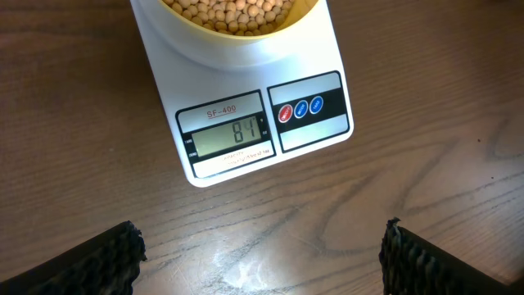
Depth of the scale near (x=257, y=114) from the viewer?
Roughly 212 mm

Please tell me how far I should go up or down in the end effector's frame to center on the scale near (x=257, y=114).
3 mm up

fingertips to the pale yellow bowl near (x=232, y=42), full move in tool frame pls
19 mm to the left, 59 mm up and 99 mm forward

